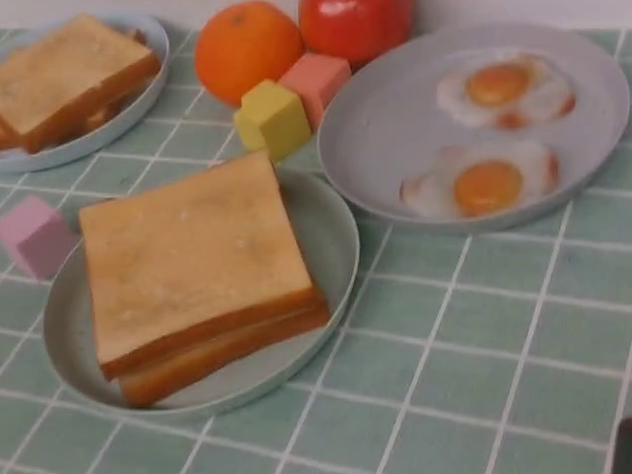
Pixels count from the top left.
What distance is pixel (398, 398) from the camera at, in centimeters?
I'd estimate 45.4cm.

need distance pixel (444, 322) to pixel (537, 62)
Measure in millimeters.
Best guess: 215mm.

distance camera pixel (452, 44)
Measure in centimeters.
Maybe 63.3cm.

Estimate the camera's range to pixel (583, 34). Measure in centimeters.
Roughly 63.2cm from the viewpoint.

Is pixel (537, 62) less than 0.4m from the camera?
No

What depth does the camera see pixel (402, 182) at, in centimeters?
56.1cm from the camera.

